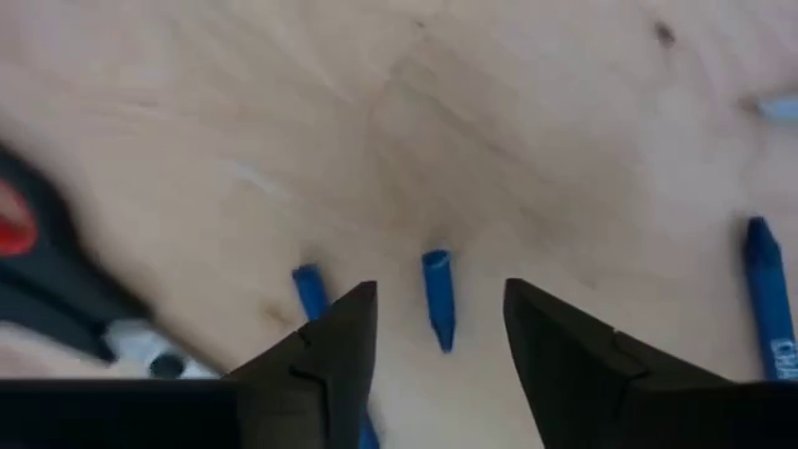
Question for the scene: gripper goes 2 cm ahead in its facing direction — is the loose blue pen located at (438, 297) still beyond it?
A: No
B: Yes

A: No

